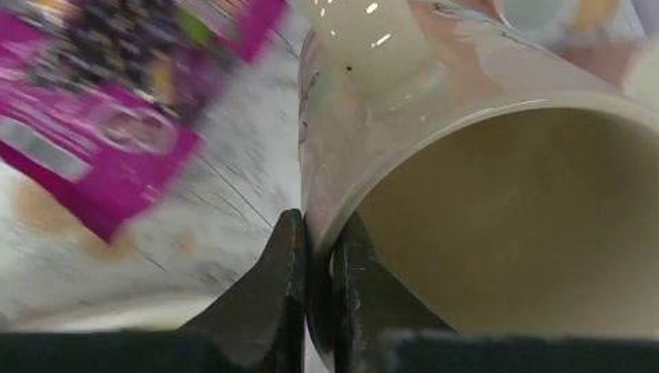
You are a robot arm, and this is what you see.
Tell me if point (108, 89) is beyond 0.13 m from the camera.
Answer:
yes
